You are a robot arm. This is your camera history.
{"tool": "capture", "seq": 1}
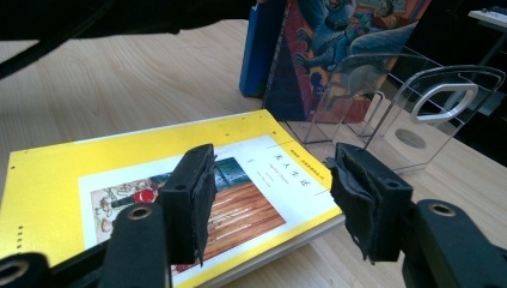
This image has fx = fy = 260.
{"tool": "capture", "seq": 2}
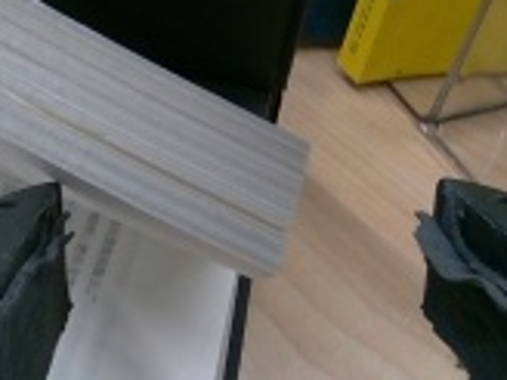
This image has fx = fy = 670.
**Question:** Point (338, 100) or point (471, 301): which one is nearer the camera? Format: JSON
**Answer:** {"estimate": "point (471, 301)"}

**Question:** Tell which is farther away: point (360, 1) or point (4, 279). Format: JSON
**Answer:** {"estimate": "point (360, 1)"}

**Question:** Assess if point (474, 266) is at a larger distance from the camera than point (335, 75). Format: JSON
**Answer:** {"estimate": false}

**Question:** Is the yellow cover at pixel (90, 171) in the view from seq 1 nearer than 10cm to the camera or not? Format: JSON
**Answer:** {"estimate": false}

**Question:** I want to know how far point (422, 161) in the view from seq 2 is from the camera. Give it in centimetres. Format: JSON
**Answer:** {"estimate_cm": 24.3}

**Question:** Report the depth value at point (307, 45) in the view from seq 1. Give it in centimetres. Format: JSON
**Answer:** {"estimate_cm": 31.1}

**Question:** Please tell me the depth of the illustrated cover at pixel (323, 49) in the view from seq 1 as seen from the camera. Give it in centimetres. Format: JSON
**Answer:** {"estimate_cm": 31.8}

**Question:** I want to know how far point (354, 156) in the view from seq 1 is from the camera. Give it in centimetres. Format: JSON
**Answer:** {"estimate_cm": 9.2}

